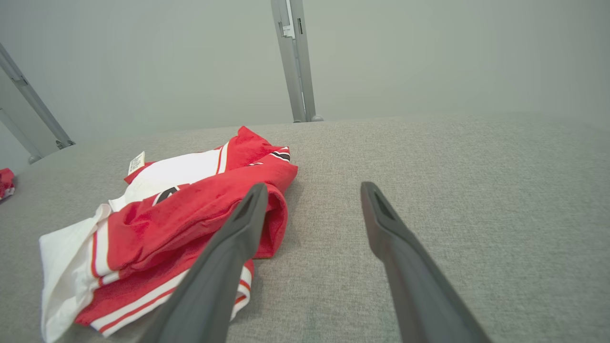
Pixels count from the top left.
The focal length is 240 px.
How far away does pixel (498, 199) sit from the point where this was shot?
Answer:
about 20.9 cm
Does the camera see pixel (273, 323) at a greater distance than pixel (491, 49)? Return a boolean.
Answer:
false
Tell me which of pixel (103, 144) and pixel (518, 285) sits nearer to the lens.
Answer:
pixel (518, 285)
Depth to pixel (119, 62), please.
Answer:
about 70.8 cm
